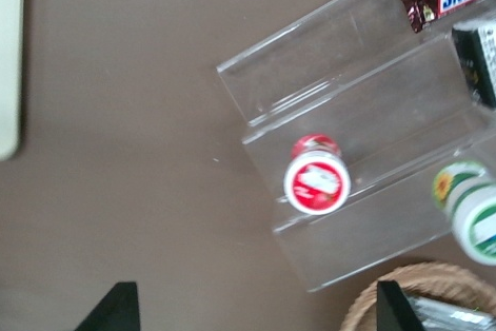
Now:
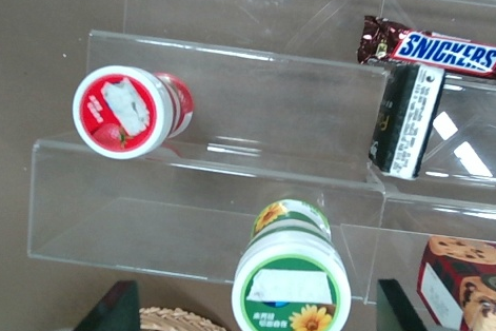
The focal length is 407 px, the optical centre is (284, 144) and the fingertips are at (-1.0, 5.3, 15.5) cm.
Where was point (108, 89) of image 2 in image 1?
[303, 177]
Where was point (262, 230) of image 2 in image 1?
[449, 199]
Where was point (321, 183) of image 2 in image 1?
[461, 145]
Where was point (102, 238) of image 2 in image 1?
[346, 258]
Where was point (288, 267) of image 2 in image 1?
[487, 215]
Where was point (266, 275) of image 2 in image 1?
[479, 226]
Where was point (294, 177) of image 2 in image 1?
[441, 153]
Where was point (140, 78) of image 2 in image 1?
[316, 159]
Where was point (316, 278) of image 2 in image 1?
out of view
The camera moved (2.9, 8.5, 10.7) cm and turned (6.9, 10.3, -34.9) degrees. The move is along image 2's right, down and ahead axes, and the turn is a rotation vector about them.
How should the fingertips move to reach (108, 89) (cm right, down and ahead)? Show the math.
Same point in image 1: (303, 177)
Lens distortion: small
Without the rotation = (303, 177) rotated by (-6.9, -10.3, 34.9) degrees = (196, 208)
Shift in y = 208 - 89 = 119 px
Pixels from centre = 208 - 144 = 64 px
Depth = (focal length × move down - pixels from centre × move ahead) / shift = (407 × 8.5 - 64 × 10.7) / 119 = (3459.5 - 684.8) / 119 = 2774.7 / 119 = 23.3 cm
Right of the camera = (x - centre x) × depth / focal length = (108 - 284) × 23.3 / 407 = -10.1 cm
Down from the camera = (y - centre y) × depth / focal length = (89 - 144) × 23.3 / 407 = -3.1 cm
From the fingertips = (right, down, depth) - fingertips = (-10.1, -3.1, 23.3) - (-1.0, 5.3, 15.5) = (-9.1, -8.4, 7.8) cm
Is that point where the fingertips would close? no
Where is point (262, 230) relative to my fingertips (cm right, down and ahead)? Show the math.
Same point in image 1: (449, 199)
Lens distortion: small
Without the rotation = (449, 199) rotated by (-6.9, -10.3, 34.9) degrees = (303, 307)
Shift in y = 307 - 230 = 77 px
Pixels from centre = 307 - 144 = 163 px
Depth = (focal length × move down - pixels from centre × move ahead) / shift = (407 × 8.5 - 163 × 10.7) / 77 = (3459.5 - 1744.1) / 77 = 1715.4 / 77 = 22.3 cm
Right of the camera = (x - centre x) × depth / focal length = (262 - 284) × 22.3 / 407 = -1.2 cm
Down from the camera = (y - centre y) × depth / focal length = (230 - 144) × 22.3 / 407 = 4.7 cm
From the fingertips = (right, down, depth) - fingertips = (-1.2, 4.7, 22.3) - (-1.0, 5.3, 15.5) = (-0.2, -0.6, 6.8) cm
Is that point where the fingertips would close? no
